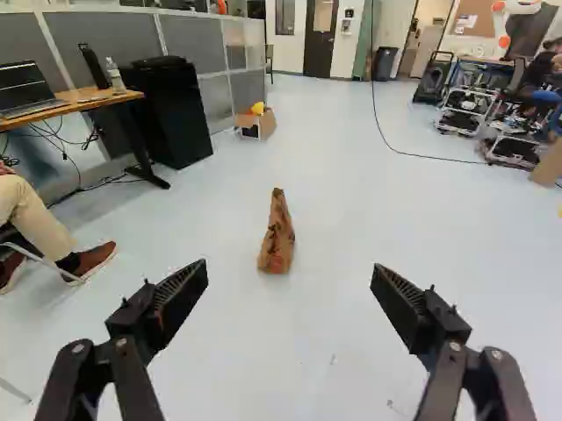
Which is at a greater distance from the camera, the spot at pixel (263, 57) or the spot at pixel (512, 36)?
the spot at pixel (512, 36)
which one is more distant the spot at pixel (271, 71) or the spot at pixel (178, 231)
the spot at pixel (271, 71)
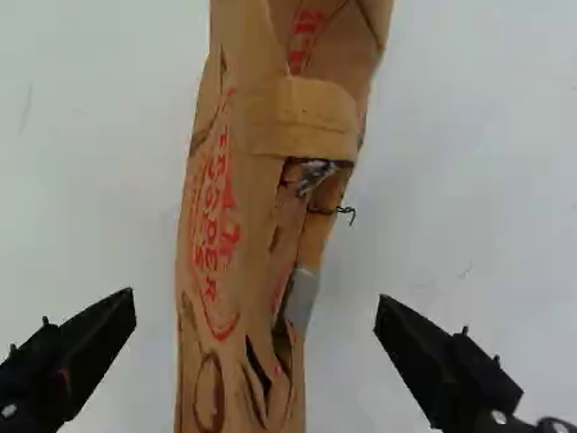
Which is at a greater distance from the camera, the spot at pixel (564, 323) or the spot at pixel (544, 19)?
the spot at pixel (564, 323)
which one is more distant the spot at pixel (345, 386) or the spot at pixel (108, 280)
the spot at pixel (345, 386)
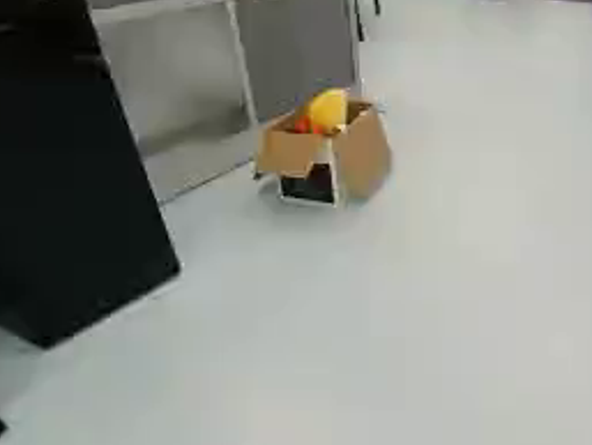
Which is at a greater distance from the camera, the spot at pixel (40, 353) or the spot at pixel (335, 79)?
the spot at pixel (335, 79)
which one is more distant the spot at pixel (388, 88) or the spot at pixel (38, 432)
the spot at pixel (388, 88)
